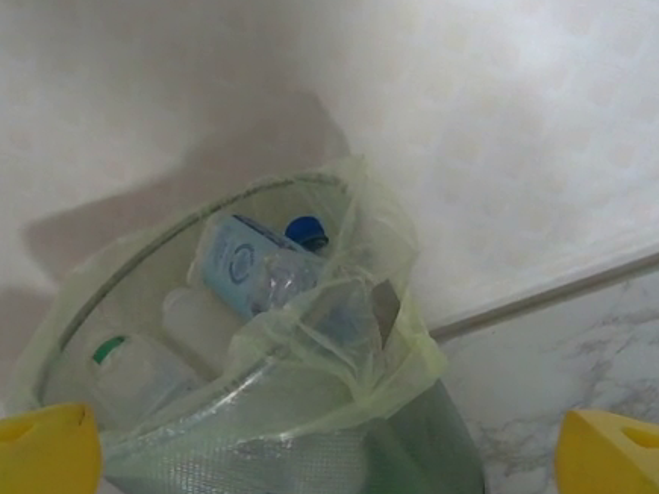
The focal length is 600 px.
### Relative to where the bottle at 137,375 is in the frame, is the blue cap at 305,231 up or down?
up

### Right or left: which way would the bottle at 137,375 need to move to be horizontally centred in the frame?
right

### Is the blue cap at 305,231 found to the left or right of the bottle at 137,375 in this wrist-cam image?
right

